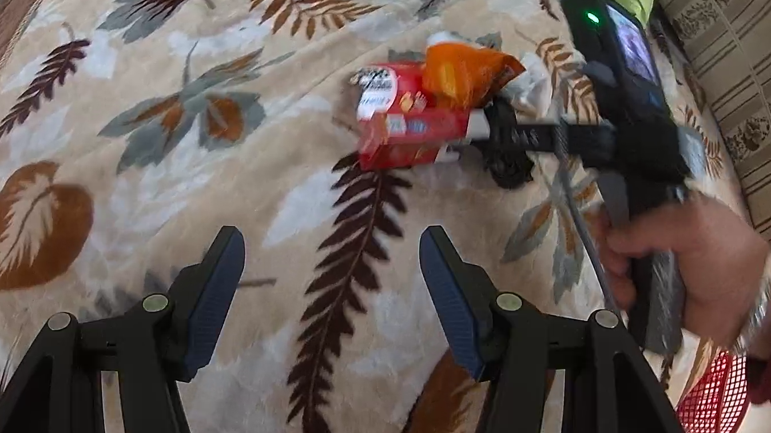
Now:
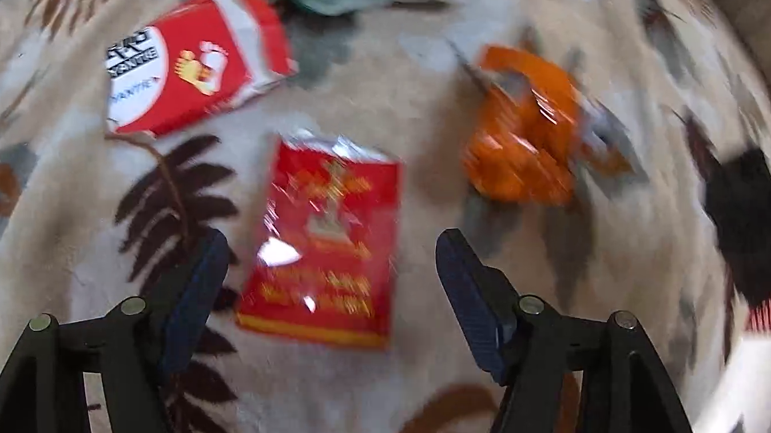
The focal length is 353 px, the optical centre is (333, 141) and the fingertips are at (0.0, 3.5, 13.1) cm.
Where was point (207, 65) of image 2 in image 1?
[415, 105]
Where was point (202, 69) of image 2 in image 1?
[412, 106]
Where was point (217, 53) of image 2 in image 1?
[421, 100]
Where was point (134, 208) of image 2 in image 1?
[347, 166]
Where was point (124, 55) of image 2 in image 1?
[374, 78]
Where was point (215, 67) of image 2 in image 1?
[419, 108]
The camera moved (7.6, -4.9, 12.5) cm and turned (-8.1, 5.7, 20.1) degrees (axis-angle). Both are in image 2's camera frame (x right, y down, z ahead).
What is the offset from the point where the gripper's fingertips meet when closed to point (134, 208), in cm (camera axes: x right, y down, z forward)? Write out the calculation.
Same point in image 1: (347, 166)
Lens distortion: too large to triangulate
Estimated depth: about 14.2 cm
Right of the camera: about -9.1 cm
Down from the camera: about 3.1 cm
Offset = (right, down, depth) - fingertips = (-9.1, 3.1, 14.2) - (0.0, 3.5, 13.1) = (-9.1, -0.4, 1.1) cm
Between the fingers? no
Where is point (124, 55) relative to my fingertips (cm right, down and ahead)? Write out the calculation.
Same point in image 1: (374, 78)
Lens distortion: too large to triangulate
Estimated depth: about 13.9 cm
Right of the camera: about -9.7 cm
Down from the camera: about -4.0 cm
Offset = (right, down, depth) - fingertips = (-9.7, -4.0, 13.9) - (0.0, 3.5, 13.1) = (-9.7, -7.5, 0.8) cm
Between the fingers? no
